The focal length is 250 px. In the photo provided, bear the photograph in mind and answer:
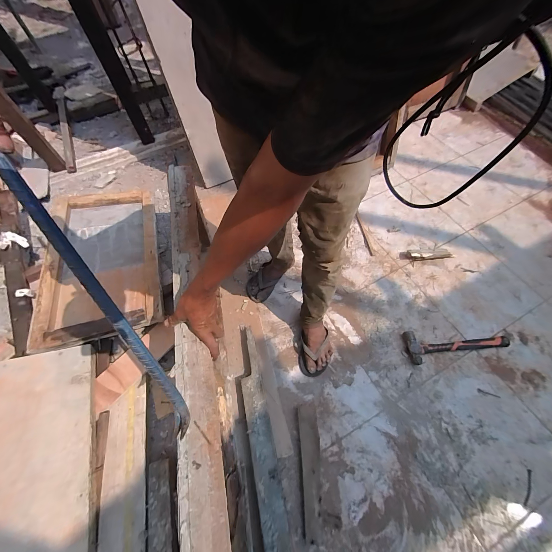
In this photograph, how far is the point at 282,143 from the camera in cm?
23.5

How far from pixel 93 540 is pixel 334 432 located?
2.235ft

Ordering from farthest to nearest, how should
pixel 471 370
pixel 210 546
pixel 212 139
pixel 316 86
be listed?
pixel 212 139 > pixel 471 370 > pixel 210 546 > pixel 316 86

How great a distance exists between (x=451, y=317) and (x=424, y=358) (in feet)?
0.725

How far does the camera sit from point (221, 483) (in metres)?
0.408

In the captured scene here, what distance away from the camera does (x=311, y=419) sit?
82.8 cm

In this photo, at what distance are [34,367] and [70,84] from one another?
2.357 m

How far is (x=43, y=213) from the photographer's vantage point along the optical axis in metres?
0.316

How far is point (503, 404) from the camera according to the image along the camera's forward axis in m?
0.868

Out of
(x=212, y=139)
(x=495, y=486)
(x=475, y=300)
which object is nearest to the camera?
(x=495, y=486)

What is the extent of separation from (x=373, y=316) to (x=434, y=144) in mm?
1084

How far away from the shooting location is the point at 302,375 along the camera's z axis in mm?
918

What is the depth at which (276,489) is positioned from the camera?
0.690 m

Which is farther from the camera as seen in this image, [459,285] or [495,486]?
[459,285]

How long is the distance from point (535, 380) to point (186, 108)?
1.733 metres

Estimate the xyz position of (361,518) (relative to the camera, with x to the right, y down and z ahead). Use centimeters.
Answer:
(24.4, 69.3, 72.6)

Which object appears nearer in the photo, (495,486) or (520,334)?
(495,486)

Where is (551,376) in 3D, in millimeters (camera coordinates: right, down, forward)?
(1001, 366, 923)

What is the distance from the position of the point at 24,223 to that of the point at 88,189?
0.343 metres

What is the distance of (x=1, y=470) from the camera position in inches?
23.89

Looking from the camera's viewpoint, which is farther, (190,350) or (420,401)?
(420,401)

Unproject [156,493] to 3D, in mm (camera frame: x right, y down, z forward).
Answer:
(-325, 594, 693)

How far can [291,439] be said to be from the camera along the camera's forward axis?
0.812m
